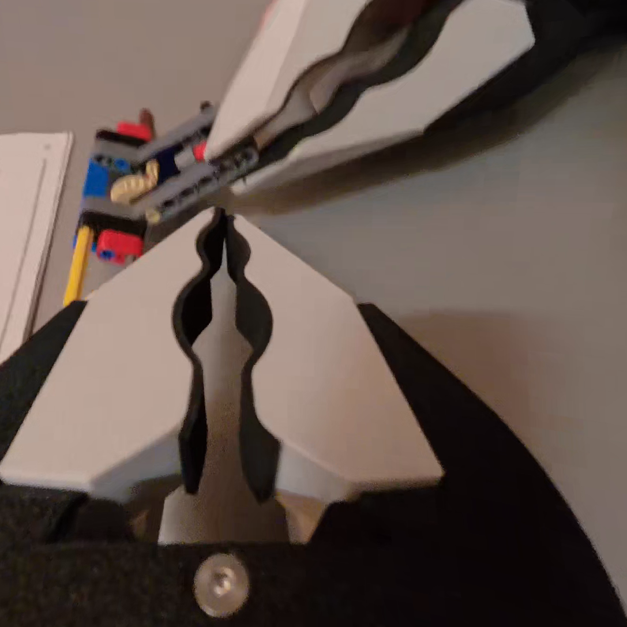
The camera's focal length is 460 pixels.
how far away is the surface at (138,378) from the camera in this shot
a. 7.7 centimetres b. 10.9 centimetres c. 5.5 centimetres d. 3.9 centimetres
a
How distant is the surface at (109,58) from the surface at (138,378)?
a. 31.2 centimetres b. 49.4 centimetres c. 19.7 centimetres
c
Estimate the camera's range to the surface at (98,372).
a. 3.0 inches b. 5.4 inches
a
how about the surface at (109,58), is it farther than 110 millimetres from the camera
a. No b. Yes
b
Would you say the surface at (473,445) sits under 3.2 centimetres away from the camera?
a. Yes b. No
b
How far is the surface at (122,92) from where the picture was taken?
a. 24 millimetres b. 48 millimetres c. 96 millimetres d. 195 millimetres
d
